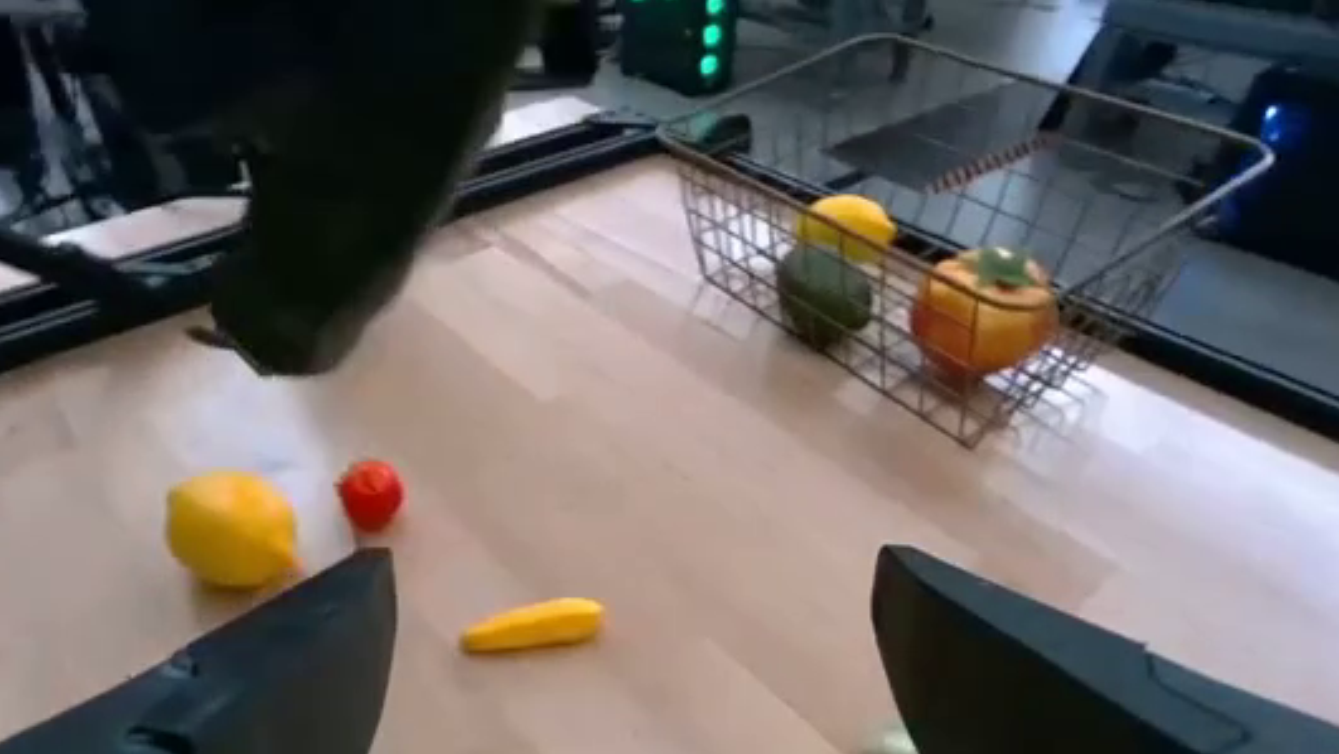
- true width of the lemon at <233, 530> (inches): 2.3
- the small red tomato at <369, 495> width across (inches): 1.4
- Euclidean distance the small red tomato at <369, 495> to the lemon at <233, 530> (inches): 2.7
